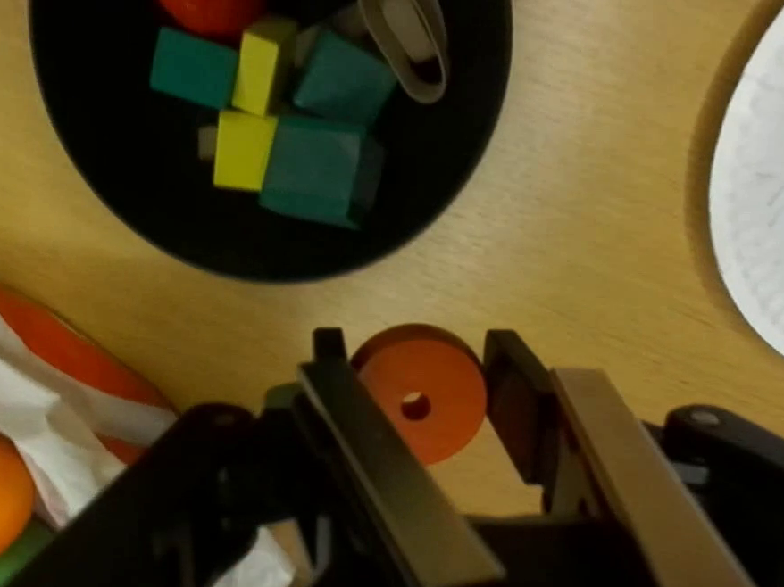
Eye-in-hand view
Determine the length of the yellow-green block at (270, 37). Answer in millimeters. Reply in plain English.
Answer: Taking its longest dimension, the yellow-green block at (270, 37) measures about 40 mm.
